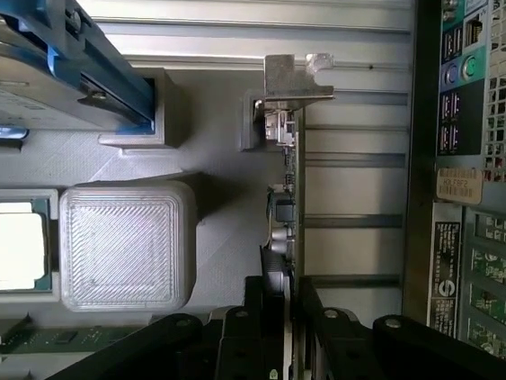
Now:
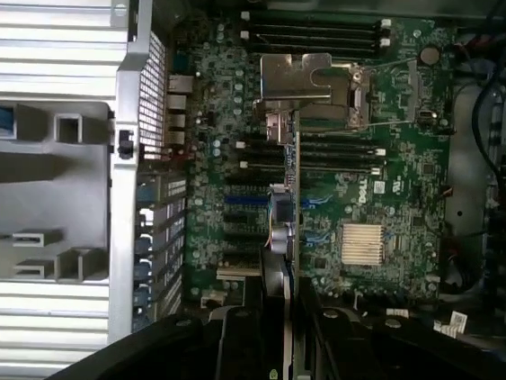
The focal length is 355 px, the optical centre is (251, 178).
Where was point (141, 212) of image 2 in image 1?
out of view
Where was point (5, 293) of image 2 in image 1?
out of view
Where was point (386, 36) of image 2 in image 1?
out of view
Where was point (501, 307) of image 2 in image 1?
out of view
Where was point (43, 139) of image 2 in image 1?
[184, 142]
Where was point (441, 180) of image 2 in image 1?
out of view
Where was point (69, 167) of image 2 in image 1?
[235, 194]
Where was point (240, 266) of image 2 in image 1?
out of view
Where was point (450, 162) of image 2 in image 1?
out of view
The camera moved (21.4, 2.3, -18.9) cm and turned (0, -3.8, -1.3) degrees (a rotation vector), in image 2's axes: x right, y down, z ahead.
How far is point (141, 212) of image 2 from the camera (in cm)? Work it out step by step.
In image 1: out of view, so can't triangulate
Depth ≈ 28.1 cm
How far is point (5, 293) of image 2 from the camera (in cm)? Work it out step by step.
In image 1: out of view, so can't triangulate
Depth ≈ 41.6 cm
